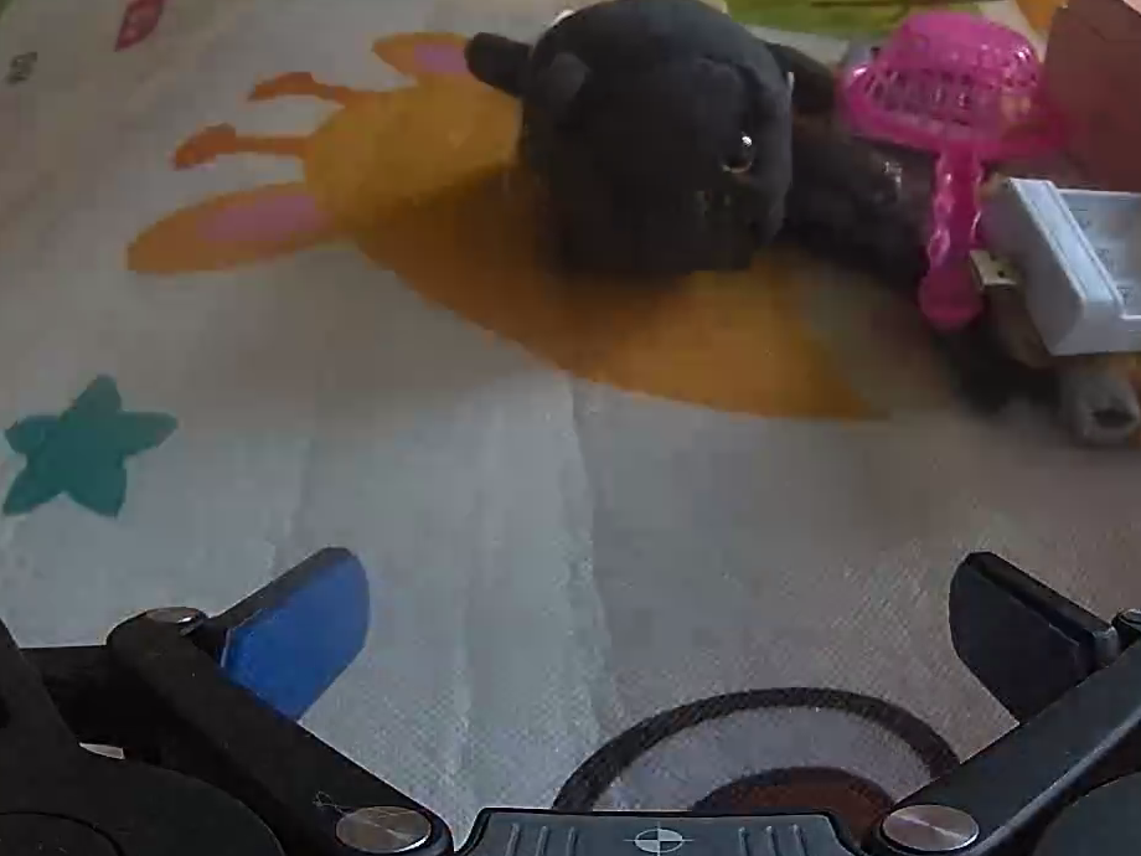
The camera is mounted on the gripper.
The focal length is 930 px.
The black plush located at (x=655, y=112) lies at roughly 22 cm from the camera.
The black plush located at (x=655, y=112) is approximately 7 cm in width.
